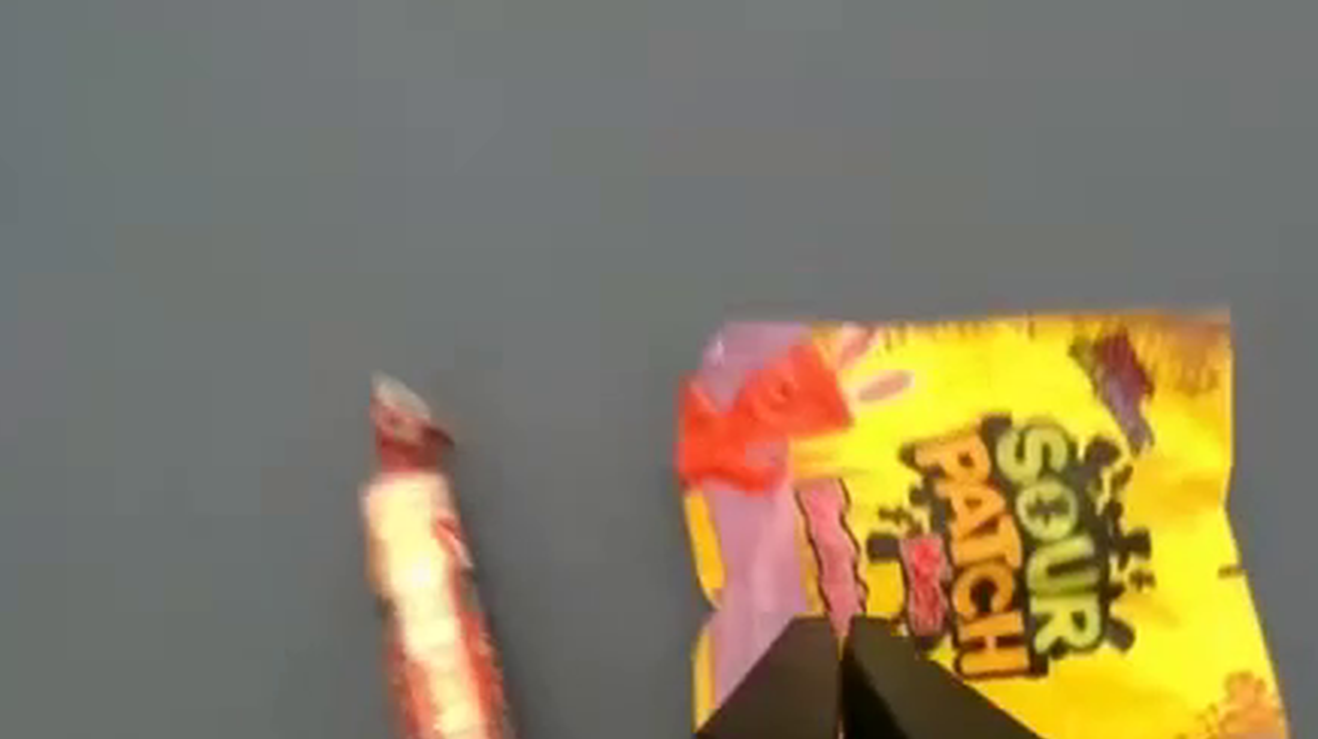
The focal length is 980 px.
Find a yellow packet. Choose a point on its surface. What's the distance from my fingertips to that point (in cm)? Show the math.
Where the fingertips would meet: pixel (846, 649), depth: about 10.9 cm
Yellow packet: pixel (1004, 564), depth: about 13.5 cm
Ahead = object depth - fingertip depth = 13.5 - 10.9 = 2.6 cm
Right of the fingertips: about 2.4 cm
Down from the fingertips: about -0.7 cm
Distance = sqrt(ahead^2 + right^2 + down^2) = sqrt(2.6^2 + 2.4^2 + (-0.7)^2) = 3.6 cm
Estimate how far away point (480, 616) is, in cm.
13.7
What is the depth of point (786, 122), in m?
0.158
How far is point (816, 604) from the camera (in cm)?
13.6
